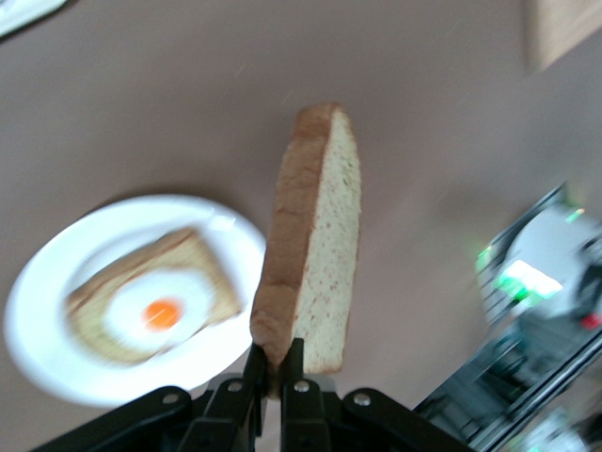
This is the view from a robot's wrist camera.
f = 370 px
[request] Estimate the extra distance from the camera to the spot at pixel [374, 238] compared with the spot at pixel [174, 55].
a: 18.0 cm b: 10.5 cm
[reply] a
[request] Please determine how far apart the spot at pixel [174, 55] and the spot at pixel [229, 419] are.
a: 61.4 cm b: 28.5 cm
[reply] b
[request] camera to the spot at pixel [480, 196] distance pls
a: 90.9 cm b: 17.8 cm c: 30.7 cm d: 52.8 cm
[reply] d
